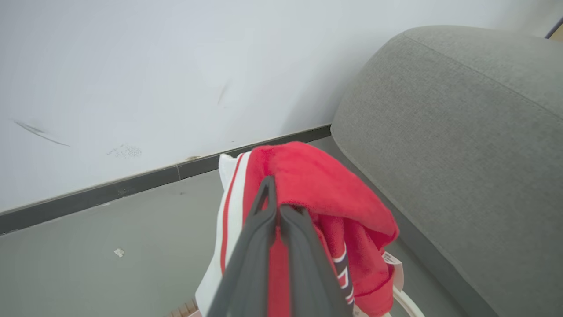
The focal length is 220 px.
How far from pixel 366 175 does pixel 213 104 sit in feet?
0.99

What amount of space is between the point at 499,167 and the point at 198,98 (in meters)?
0.41

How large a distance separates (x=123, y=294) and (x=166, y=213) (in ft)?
0.44

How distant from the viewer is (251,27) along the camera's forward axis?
312 millimetres

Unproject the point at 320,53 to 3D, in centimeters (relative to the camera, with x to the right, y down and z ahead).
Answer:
(7.8, -19.3, 41.3)

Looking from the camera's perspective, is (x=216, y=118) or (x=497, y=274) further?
(x=216, y=118)

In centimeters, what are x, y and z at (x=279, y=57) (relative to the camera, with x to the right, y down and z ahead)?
(-0.2, -16.8, 37.1)

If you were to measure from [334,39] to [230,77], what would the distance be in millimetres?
212

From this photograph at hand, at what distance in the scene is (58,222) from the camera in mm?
349

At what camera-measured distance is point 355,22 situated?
15.72 inches

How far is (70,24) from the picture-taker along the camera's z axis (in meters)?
0.21

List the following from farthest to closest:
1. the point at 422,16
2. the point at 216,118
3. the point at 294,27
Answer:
the point at 422,16 → the point at 216,118 → the point at 294,27

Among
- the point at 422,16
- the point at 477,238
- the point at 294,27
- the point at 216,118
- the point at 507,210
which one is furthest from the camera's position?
the point at 422,16

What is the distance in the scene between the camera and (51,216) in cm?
34.7

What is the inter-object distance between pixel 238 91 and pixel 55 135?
0.27 m

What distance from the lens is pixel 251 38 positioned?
32.5 centimetres

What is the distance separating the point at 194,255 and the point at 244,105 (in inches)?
10.88

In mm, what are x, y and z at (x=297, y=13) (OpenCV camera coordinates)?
(26, -218, 331)

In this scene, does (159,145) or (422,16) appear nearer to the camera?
(159,145)

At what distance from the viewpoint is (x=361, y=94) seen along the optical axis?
367mm

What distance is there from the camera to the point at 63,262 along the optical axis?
0.31 meters

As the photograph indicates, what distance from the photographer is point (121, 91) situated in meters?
0.28

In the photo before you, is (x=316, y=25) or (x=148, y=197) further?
(x=148, y=197)
